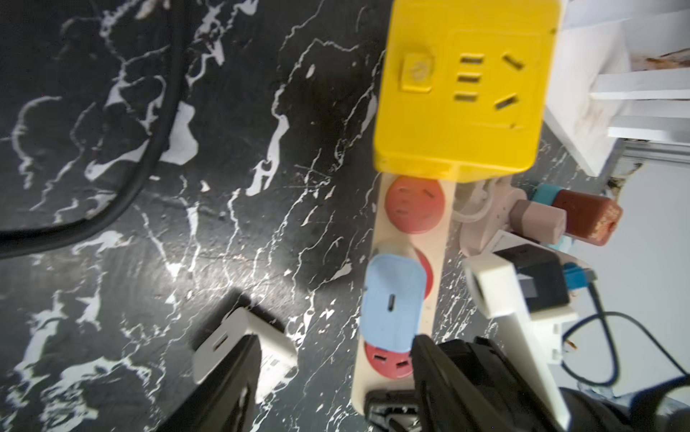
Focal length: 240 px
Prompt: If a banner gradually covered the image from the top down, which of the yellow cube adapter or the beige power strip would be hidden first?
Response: The yellow cube adapter.

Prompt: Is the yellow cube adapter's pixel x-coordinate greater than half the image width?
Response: Yes.

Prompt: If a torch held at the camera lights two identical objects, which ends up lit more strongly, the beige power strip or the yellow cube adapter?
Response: The yellow cube adapter.

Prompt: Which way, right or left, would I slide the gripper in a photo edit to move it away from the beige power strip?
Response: Left.

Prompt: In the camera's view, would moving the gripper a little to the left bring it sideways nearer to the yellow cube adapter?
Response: No.

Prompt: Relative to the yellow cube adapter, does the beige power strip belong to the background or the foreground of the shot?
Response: The background.

